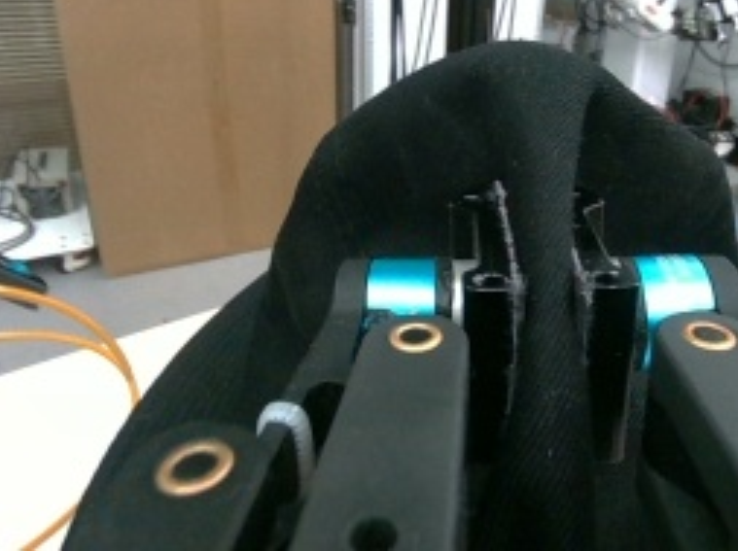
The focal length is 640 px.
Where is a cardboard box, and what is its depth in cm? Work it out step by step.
Pixel: (188, 100)
Edge pixels: (74, 118), (339, 76)
Apparent size = sqrt((339 - 74)^2 + (118 - 76)^2) = 268 px
Real size ≈ 75.5 cm
Depth = focal length * real size / apparent size = 640 * 75.5 / 268 = 180.3 cm
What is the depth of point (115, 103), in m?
1.739
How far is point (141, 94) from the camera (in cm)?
176.3
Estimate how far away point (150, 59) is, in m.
1.740
